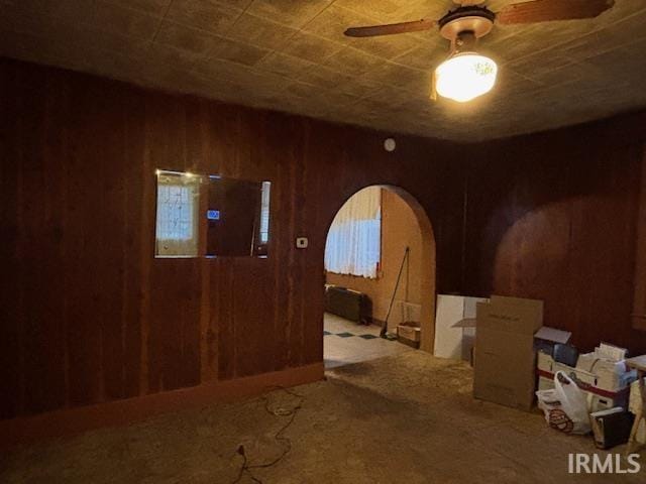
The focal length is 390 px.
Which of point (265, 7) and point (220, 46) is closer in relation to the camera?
point (265, 7)

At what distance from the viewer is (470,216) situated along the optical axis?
461cm

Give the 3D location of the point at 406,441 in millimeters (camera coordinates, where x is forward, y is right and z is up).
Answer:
(2617, 556, -1332)

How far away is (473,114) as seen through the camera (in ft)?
11.1

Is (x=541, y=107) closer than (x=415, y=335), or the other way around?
(x=541, y=107)

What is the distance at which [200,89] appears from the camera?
2877mm

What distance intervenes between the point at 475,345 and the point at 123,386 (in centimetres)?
280

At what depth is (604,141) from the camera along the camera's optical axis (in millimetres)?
3406

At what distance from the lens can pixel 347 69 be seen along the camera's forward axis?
246 cm

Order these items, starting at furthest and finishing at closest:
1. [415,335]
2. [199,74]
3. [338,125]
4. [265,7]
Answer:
1. [415,335]
2. [338,125]
3. [199,74]
4. [265,7]

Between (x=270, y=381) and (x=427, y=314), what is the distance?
2049mm

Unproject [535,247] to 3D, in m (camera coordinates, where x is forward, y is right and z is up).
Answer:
(3.96, 2.15, -0.06)

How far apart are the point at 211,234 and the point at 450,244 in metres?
2.76

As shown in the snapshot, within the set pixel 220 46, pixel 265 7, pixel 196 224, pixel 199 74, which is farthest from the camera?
pixel 196 224

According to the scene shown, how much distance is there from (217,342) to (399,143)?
2.66 metres

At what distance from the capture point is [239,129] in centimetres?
323

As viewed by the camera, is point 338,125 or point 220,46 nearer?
point 220,46

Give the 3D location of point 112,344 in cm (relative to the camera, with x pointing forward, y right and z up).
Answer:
(279, -150, -73)

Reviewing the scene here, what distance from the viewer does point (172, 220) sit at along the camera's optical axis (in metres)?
2.99

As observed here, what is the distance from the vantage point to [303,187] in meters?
3.56

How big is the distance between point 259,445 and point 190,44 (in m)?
2.46

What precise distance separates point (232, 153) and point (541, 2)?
7.80 ft

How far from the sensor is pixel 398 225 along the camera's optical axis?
18.0ft
